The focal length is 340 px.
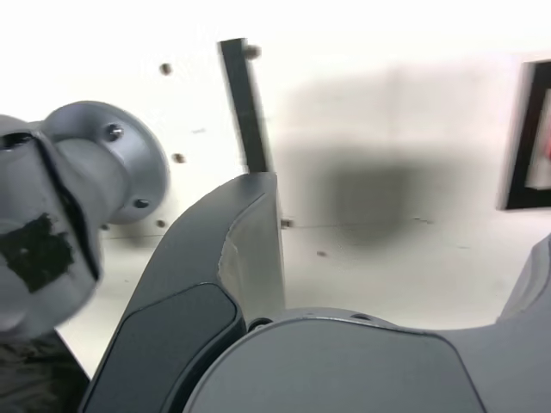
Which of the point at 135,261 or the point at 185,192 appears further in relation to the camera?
the point at 135,261

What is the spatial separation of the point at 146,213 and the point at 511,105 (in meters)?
0.28

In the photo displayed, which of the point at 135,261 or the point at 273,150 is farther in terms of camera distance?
the point at 135,261

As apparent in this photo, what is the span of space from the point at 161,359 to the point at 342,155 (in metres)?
0.21

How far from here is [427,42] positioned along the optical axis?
0.20 m

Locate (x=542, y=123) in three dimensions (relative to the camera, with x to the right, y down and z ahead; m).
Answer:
(0.178, -0.055, 0.220)

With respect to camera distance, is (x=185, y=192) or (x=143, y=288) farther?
(x=185, y=192)

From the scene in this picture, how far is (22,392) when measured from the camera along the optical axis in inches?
22.23

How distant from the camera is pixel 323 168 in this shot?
256mm

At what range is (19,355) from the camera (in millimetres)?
591

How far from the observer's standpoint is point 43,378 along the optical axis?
0.59m

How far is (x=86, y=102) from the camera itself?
0.810ft

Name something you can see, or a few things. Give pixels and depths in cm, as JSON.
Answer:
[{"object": "round base flange", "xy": [148, 158], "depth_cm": 25.9}]

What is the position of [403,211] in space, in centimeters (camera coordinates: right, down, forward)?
(10.3, 0.3, 26.5)

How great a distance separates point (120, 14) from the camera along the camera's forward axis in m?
0.22

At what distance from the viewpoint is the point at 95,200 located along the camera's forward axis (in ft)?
0.73

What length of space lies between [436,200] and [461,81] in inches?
3.43

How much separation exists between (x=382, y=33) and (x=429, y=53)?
1.25 inches
